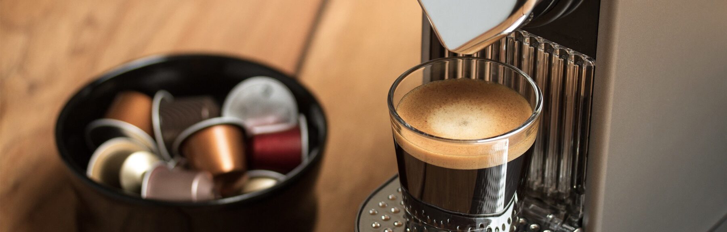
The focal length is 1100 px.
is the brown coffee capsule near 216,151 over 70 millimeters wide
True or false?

False.

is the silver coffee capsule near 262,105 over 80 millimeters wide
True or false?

False.

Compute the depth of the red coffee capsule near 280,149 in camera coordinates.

Roughly 522 millimeters.

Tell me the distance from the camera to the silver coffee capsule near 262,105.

Roughly 540 millimeters.

